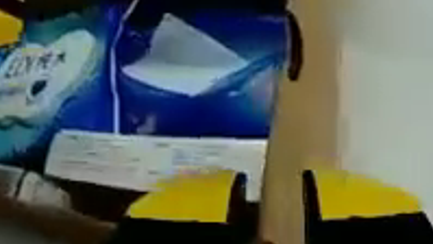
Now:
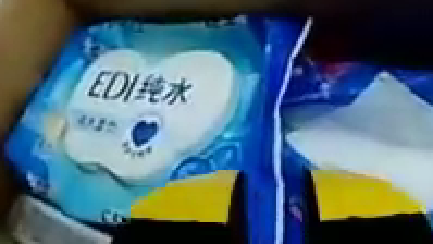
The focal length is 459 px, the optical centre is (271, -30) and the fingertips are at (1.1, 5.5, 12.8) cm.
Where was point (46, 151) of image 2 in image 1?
out of view
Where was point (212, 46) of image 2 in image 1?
[80, 26]
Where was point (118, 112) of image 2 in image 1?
[23, 81]
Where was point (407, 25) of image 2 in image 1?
out of view
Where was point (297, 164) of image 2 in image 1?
[129, 85]
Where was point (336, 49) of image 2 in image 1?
[156, 12]
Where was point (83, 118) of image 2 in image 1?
[1, 92]
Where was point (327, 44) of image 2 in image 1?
[150, 10]
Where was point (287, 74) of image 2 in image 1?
[120, 30]
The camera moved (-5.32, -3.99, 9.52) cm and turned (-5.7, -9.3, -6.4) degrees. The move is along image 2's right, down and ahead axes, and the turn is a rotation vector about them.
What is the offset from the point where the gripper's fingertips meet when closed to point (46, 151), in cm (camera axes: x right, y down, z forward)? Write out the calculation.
Same point in image 1: out of view, so can't triangulate
Depth ~ 22.1 cm
Right of the camera ~ -12.6 cm
Down from the camera ~ 10.2 cm
Offset = (right, down, depth) - fingertips = (-12.6, 10.2, 22.1) - (1.1, 5.5, 12.8) = (-13.7, 4.7, 9.3) cm
Is that point where the fingertips would close? no
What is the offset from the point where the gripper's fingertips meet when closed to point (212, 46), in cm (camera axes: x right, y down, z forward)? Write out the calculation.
Same point in image 1: (80, 26)
Lens distortion: noticeable, but triangulation still works here
Corrected for the turn = (80, 26) rotated by (5.7, 9.3, 6.4) degrees = (161, -38)
Parallax in y = -38 - 46 = -84 px
Pixels from centre = -38 - (-30) = -8 px
Depth = (focal length * move down - pixels from centre * move ahead) / parallax = (459 * (-3.99) - (-8) * 9.52) / (-84) = (-1831.41 - (-76.16)) / (-84) = -1755.25 / (-84) = 20.9 cm
Right of the camera = (x - centre x) * depth / focal length = (212 - 271) * 20.9 / 459 = -2.7 cm
Down from the camera = (y - centre y) * depth / focal length = (46 - (-30)) * 20.9 / 459 = 3.5 cm
Offset = (right, down, depth) - fingertips = (-2.7, 3.5, 20.9) - (1.1, 5.5, 12.8) = (-3.8, -2.0, 8.1) cm
Is that point where the fingertips would close? no
